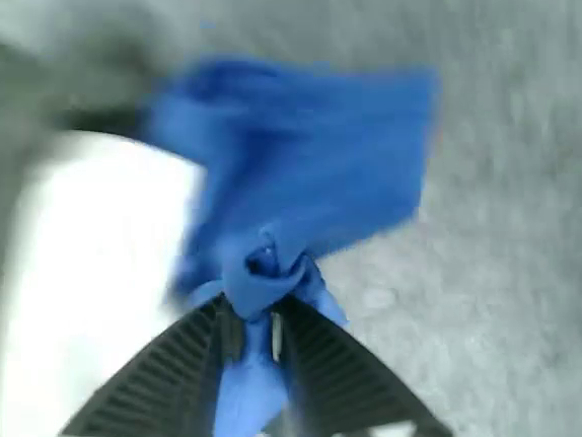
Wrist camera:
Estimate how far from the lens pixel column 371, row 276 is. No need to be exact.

0.18 metres.

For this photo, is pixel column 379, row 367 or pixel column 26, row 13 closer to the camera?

Closer: pixel column 379, row 367

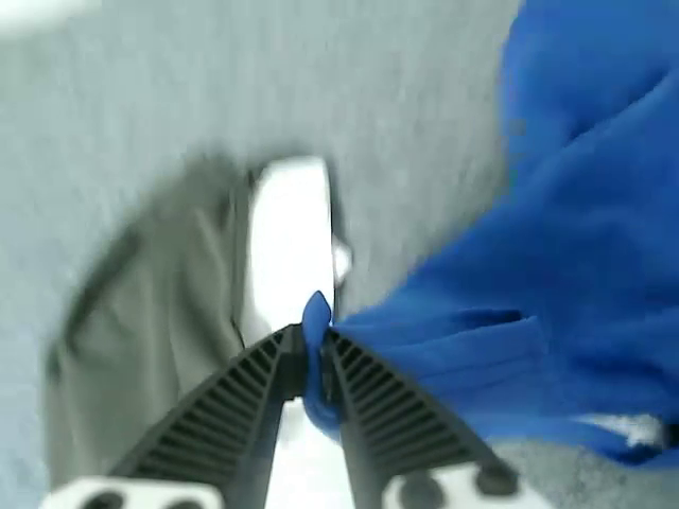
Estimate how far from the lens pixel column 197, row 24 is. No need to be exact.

0.36 metres.

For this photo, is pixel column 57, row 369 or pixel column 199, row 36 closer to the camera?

Closer: pixel column 57, row 369

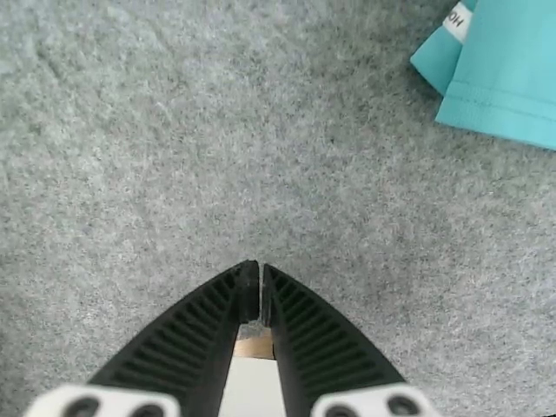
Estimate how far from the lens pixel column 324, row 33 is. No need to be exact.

0.18 metres.

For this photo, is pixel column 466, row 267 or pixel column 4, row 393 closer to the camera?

Closer: pixel column 466, row 267

